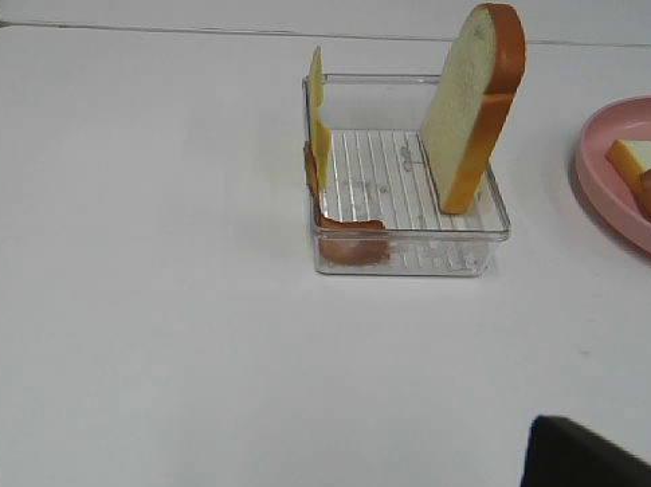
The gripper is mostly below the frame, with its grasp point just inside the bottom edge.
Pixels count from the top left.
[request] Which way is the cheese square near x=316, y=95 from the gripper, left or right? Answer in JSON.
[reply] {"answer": "right"}
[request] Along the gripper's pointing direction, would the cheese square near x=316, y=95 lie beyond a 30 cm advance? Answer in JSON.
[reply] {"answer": true}
